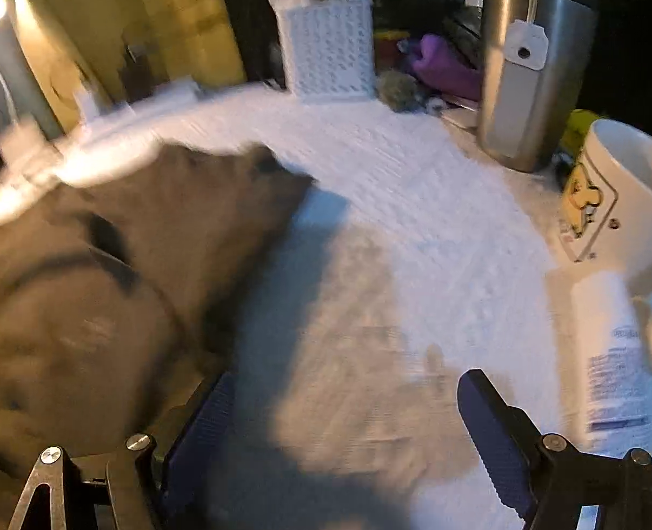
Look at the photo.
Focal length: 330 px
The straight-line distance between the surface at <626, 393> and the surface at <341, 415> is thirteen centimetres.
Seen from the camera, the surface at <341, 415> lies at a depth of thirteen centimetres.
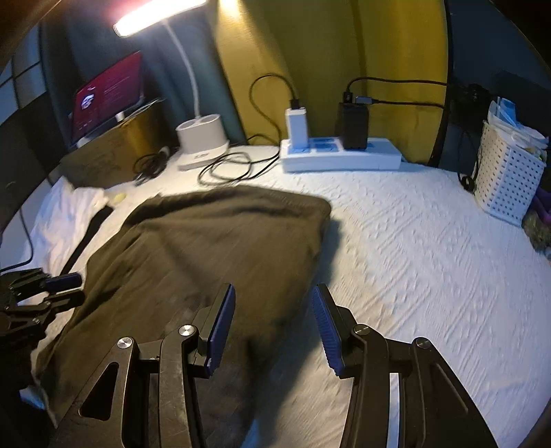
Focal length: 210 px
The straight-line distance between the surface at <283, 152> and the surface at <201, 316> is twenty-seven centimetres.
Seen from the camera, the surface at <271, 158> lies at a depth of thirty-four centimetres.
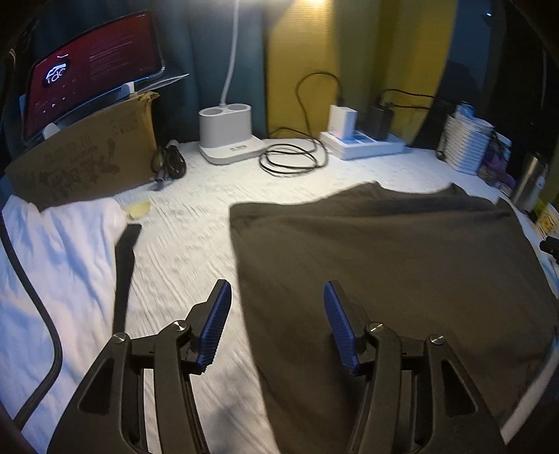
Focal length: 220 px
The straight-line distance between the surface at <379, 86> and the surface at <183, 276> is forty-six centimetres.
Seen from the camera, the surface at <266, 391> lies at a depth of eleven centimetres.
